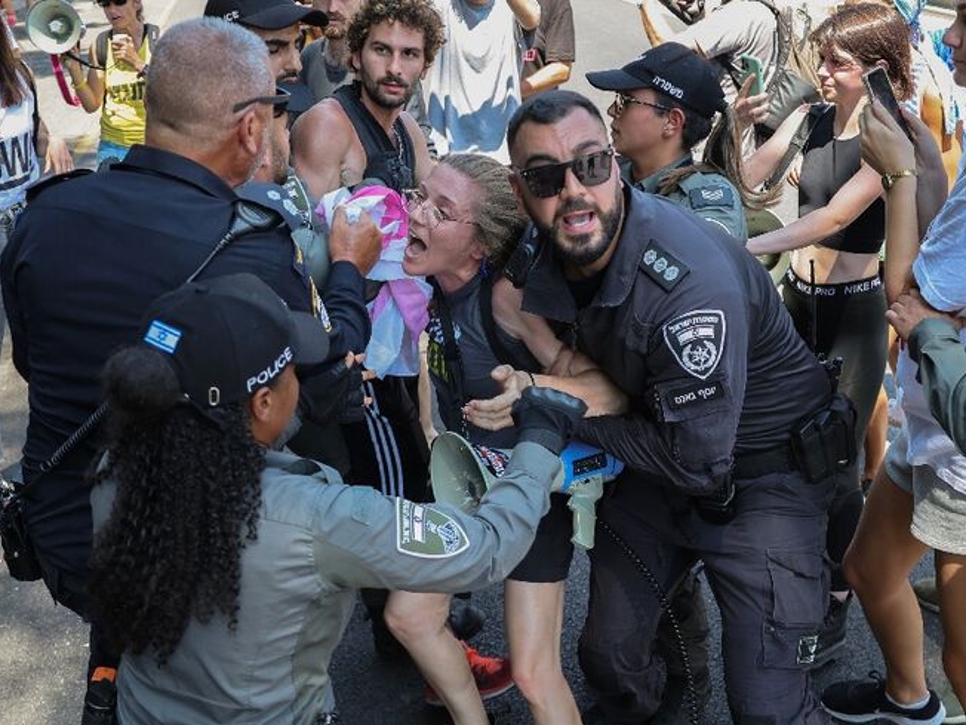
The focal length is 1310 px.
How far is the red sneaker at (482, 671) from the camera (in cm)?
414.5
